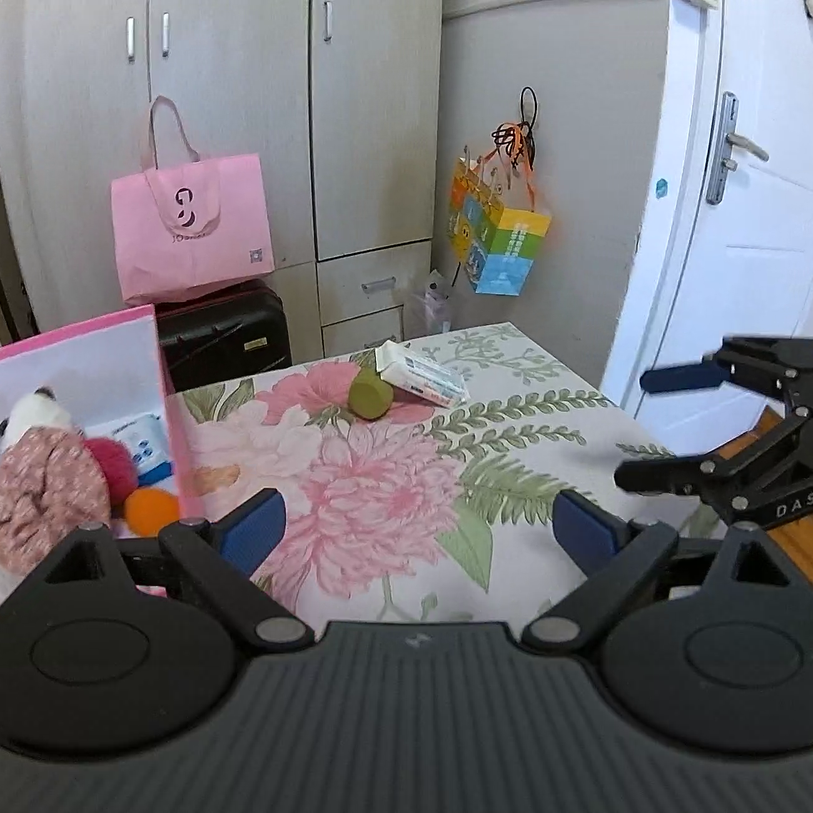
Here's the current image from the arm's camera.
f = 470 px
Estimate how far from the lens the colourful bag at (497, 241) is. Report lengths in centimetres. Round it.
84 cm.
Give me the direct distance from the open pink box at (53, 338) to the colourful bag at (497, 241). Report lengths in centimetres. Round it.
74 cm.
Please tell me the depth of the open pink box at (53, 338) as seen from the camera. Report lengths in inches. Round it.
12 in.
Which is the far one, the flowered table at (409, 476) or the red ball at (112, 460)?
The flowered table.
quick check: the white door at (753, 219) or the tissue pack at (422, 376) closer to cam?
The tissue pack.
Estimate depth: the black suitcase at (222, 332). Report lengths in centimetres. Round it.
84 cm.
